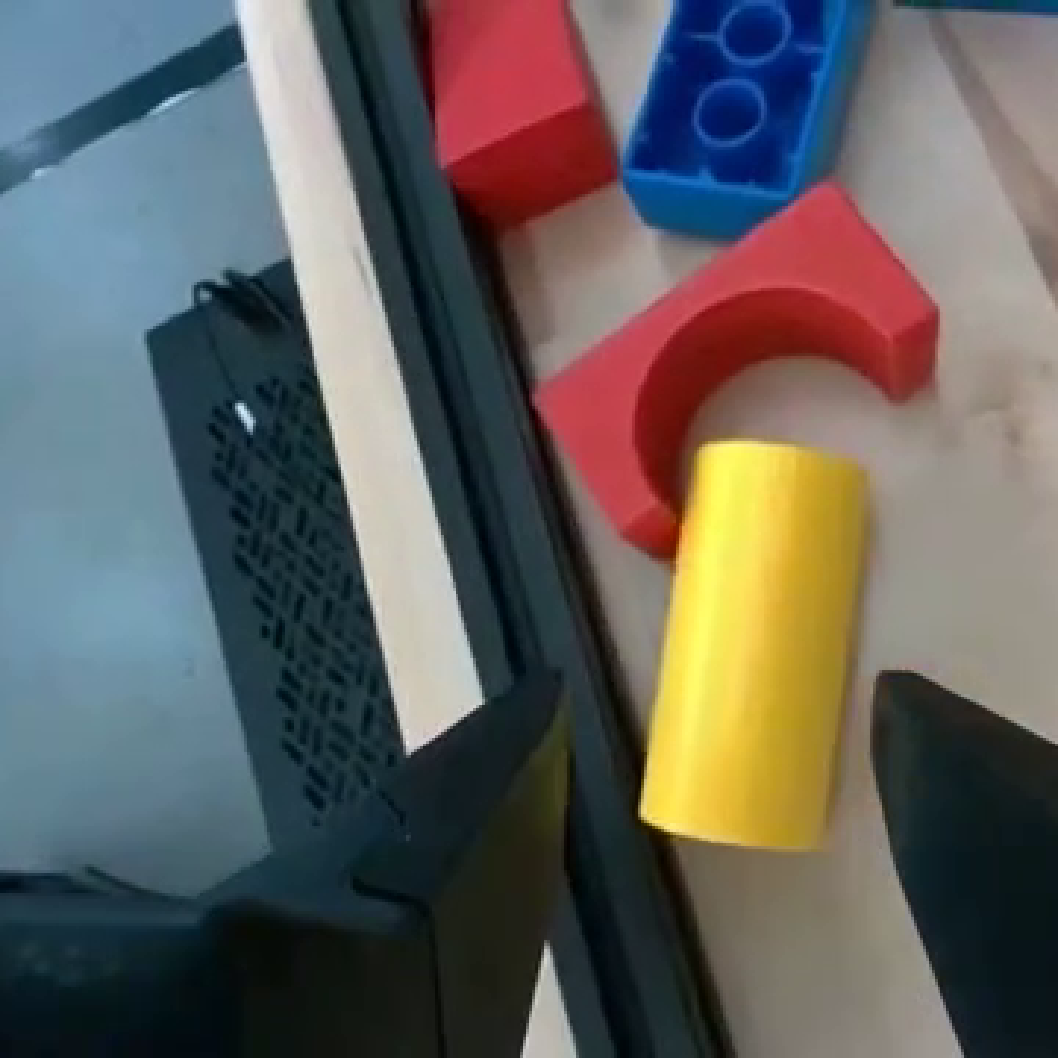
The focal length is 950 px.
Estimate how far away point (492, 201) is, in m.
0.187
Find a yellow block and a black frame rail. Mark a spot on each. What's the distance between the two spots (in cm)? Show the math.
Yellow block: at (771, 559), depth ≈ 14.4 cm
Black frame rail: at (639, 994), depth ≈ 15.0 cm
Difference in the image plane ≈ 7.2 cm
Depth difference = 15.0 - 14.4 = 0.6 cm
Straight-line distance = √(difference in the image plane² + depth difference²) = √(7.2² + 0.6²) = 7.2 cm
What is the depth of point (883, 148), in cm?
17.9
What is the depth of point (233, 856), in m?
1.144
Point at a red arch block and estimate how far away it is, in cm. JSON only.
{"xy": [809, 289], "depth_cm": 14.8}
